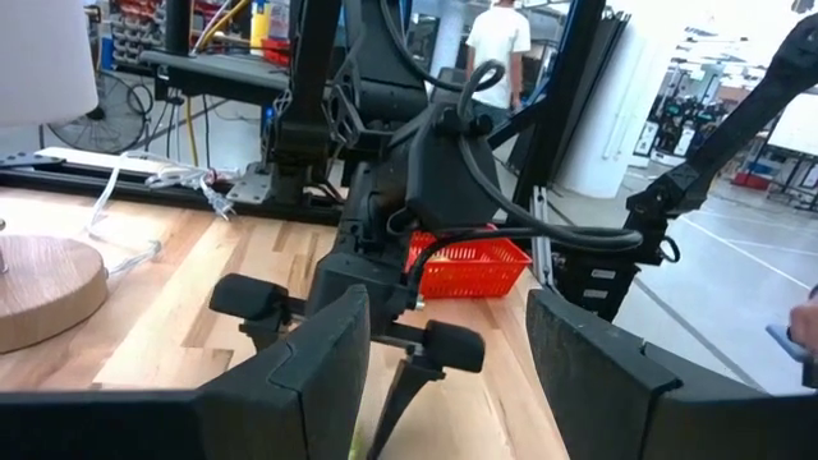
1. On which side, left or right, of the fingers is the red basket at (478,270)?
right
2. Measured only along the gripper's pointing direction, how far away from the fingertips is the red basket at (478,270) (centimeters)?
around 34.6 cm
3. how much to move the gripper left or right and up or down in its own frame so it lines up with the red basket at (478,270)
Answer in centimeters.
6.6 cm to the right and 15.0 cm down
